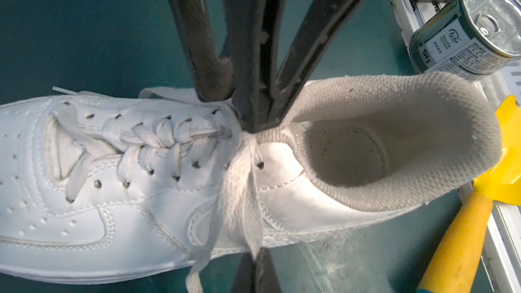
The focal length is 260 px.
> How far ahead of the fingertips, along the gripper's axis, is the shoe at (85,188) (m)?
Looking down the gripper's axis, the fingertips are behind the shoe at (85,188) by 0.03 m.
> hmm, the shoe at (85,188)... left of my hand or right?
For alignment with the shoe at (85,188), the direction of travel is left.
